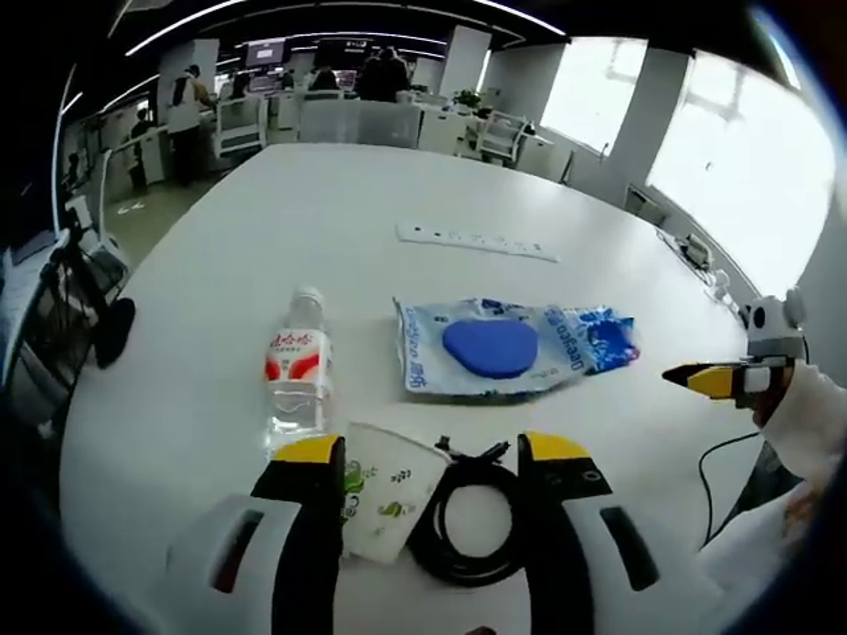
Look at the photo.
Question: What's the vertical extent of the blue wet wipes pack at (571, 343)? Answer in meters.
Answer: 0.036 m.

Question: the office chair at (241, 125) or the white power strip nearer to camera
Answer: The white power strip.

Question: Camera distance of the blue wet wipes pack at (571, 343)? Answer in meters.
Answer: 0.298 m.

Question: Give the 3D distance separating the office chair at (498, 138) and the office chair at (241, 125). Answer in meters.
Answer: 2.772 m.

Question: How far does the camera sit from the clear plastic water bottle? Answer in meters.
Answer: 0.186 m.

